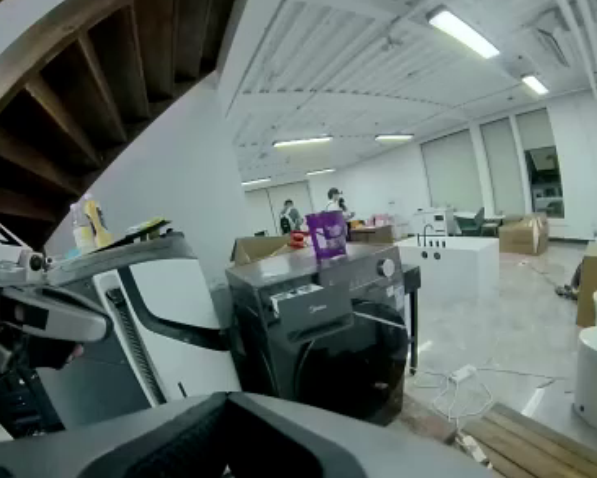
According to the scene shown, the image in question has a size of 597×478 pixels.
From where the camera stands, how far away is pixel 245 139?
4499 mm

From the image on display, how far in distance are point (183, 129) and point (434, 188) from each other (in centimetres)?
605.6

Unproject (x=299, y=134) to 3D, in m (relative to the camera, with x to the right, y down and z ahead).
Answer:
(0.073, -2.101, 4.987)

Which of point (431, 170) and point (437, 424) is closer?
point (437, 424)

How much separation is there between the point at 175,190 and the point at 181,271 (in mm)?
1494

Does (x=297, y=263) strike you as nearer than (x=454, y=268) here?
Yes

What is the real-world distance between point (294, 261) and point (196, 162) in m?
1.609

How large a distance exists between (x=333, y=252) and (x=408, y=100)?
14.587 feet

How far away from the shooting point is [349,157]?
6709 millimetres

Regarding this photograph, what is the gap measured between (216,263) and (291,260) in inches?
49.59

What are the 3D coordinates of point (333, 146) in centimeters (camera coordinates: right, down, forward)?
(86.6, -217.9, 592.1)

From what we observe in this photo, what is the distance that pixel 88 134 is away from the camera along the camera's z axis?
1.280m

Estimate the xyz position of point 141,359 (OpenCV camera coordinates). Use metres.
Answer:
(-0.472, 0.369, 0.590)

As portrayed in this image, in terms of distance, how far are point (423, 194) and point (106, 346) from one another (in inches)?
277.32

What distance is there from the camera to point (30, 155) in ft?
2.606

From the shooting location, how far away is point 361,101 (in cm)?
406.7

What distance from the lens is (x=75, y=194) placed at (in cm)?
140.7

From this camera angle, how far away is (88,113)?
1082 mm

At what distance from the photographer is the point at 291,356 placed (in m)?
0.761

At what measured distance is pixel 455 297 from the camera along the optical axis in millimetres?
3105

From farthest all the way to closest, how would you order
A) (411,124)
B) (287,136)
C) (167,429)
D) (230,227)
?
1. (411,124)
2. (287,136)
3. (230,227)
4. (167,429)

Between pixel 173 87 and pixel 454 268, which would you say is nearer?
pixel 173 87

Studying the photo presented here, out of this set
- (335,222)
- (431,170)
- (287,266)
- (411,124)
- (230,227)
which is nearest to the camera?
(287,266)
